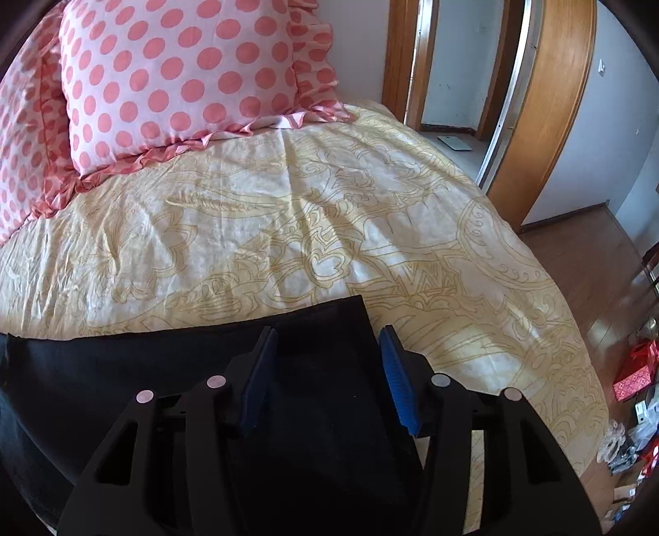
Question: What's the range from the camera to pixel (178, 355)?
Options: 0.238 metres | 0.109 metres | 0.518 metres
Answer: 0.109 metres

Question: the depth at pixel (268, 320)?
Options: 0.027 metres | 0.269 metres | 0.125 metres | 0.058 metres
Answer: 0.125 metres

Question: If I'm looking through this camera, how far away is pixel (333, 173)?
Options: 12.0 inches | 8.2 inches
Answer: 8.2 inches

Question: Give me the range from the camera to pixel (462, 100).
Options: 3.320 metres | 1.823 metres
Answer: 1.823 metres

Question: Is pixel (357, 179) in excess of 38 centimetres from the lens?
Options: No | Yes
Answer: No

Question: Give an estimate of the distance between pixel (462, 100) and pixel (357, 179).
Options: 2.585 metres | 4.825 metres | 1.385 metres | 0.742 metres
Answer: 2.585 metres

